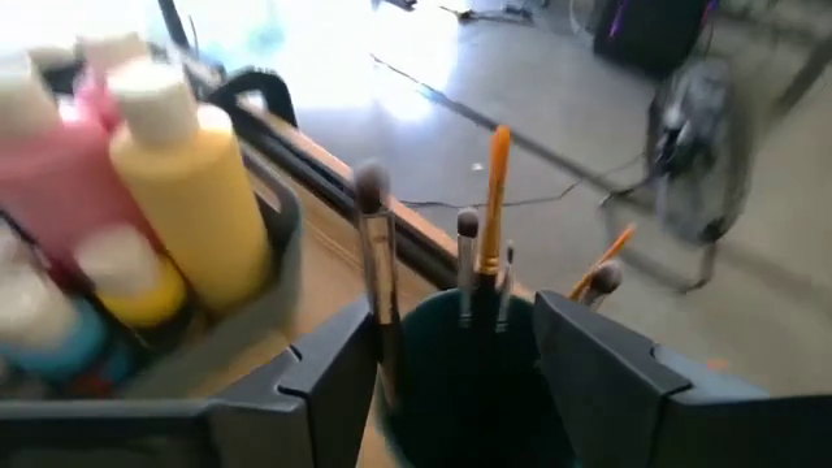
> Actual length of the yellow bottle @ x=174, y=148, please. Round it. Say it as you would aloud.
Thirteen centimetres
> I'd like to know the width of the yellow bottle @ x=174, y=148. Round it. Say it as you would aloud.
Five centimetres
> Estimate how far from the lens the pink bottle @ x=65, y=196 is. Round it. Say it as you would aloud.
Eighteen centimetres
